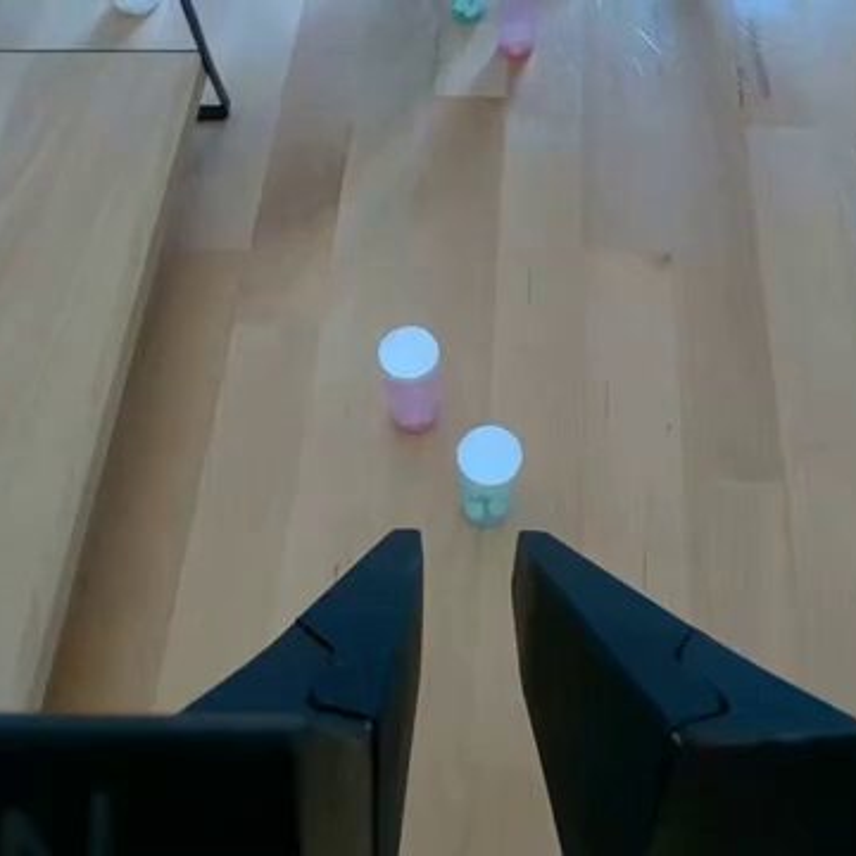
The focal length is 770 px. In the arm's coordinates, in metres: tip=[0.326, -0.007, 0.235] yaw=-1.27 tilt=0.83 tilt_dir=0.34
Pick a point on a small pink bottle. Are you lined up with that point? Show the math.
Small pink bottle: at (407, 345)
Where the gripper would land, going straight down: (457, 746)
Error right in the image ~ -0.017 m
Error up in the image ~ 0.157 m
Image right, in the arm's axes = (cos(yaw), sin(yaw)) = (cos(-1.27), sin(-1.27)) = (0.296, -0.955)
Image up, in the arm's axes = (-sin(yaw), cos(yaw)) = (0.955, 0.296)
Move = error right * image right + error up * image up = -0.017 * (0.296, -0.955) + 0.157 * (0.955, 0.296) = (0.145, 0.063) m
New position = tip + move = (0.326, -0.007) + (0.145, 0.063) = (0.471, 0.056) m
Length of the move = sqrt(0.145**2 + 0.063**2) = 0.158 m
Lined up (within 0.02 m)? 0.158 >= 0.02, so no
